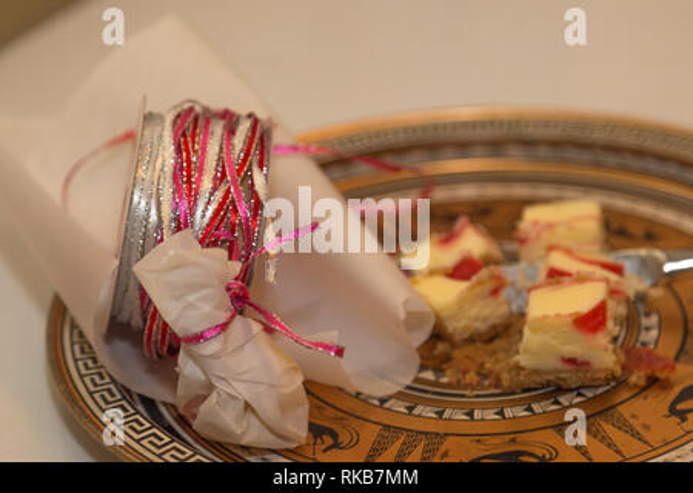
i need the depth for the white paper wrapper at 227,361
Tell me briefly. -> Maybe 39.8 cm.
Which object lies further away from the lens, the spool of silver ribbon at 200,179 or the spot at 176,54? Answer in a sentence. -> The farther one is the spot at 176,54.
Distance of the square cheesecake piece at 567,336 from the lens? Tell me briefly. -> About 42.5 cm from the camera.
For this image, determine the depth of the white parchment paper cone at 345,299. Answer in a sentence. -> I'd estimate 44.3 cm.
